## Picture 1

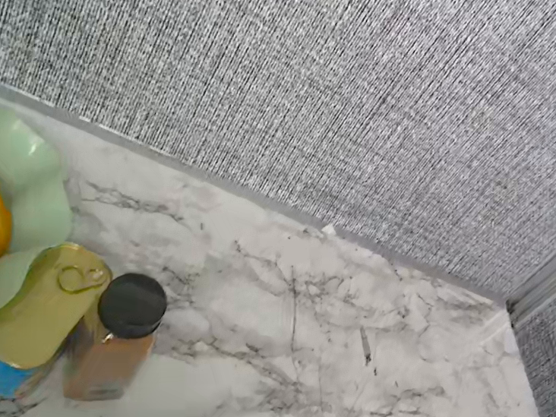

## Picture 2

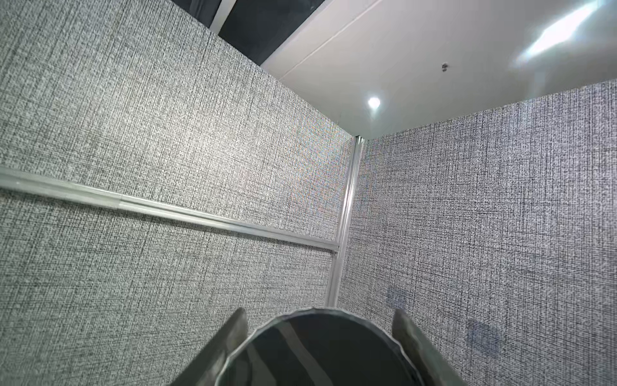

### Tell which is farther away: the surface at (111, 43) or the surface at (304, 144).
surface at (304, 144)

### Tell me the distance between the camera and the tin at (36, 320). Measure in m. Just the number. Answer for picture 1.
0.406

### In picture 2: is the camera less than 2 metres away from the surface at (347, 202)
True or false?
true

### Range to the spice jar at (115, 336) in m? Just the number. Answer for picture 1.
0.376

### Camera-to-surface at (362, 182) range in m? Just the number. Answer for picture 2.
0.928

